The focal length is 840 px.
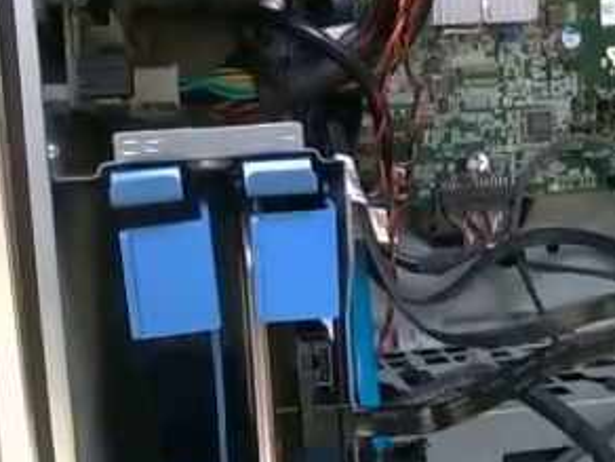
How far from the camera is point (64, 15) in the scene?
20.2 centimetres

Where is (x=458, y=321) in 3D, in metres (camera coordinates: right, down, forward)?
(0.064, 0.039, 0.358)

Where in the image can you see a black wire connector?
(319, 374)

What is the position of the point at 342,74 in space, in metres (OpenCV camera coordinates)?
(0.011, -0.052, 0.276)

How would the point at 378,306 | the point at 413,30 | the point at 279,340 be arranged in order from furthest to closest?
the point at 378,306 > the point at 413,30 > the point at 279,340

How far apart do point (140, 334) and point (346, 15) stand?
15.4 centimetres

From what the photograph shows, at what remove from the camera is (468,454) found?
10.69 inches

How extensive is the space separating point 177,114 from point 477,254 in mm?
149

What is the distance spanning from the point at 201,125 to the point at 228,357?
0.239ft

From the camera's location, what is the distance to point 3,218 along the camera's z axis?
0.34 meters

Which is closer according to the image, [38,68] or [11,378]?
[38,68]

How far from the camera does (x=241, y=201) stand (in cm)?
20.2

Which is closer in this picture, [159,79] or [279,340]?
[279,340]

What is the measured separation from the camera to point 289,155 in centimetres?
19.5

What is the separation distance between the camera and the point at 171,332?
0.20 m

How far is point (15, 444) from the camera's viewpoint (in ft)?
1.15

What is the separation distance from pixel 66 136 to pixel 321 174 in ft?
0.20

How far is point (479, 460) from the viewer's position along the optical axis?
272 millimetres
